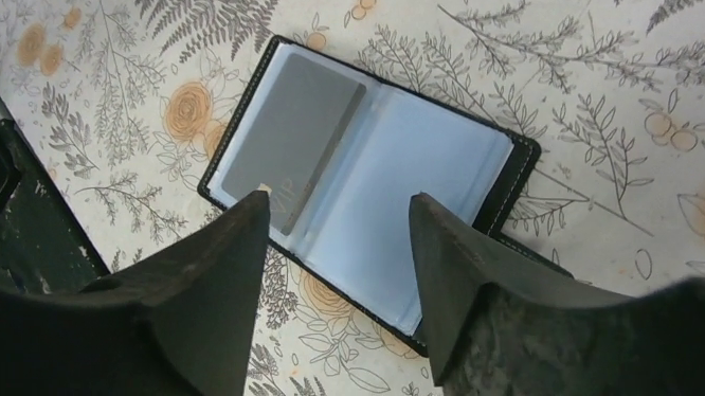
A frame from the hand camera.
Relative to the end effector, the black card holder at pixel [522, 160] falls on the right.
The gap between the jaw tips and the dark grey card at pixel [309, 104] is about 101 millimetres.
